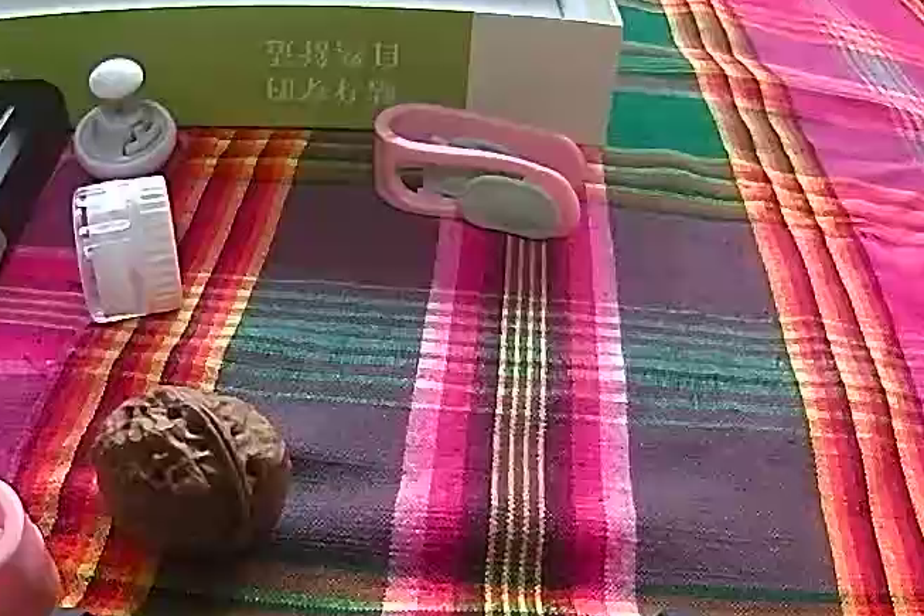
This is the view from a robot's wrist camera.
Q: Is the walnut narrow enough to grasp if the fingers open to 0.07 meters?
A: Yes
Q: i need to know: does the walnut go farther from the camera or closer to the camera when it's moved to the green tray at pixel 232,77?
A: farther
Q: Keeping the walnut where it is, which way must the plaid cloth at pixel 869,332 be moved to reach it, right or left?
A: left
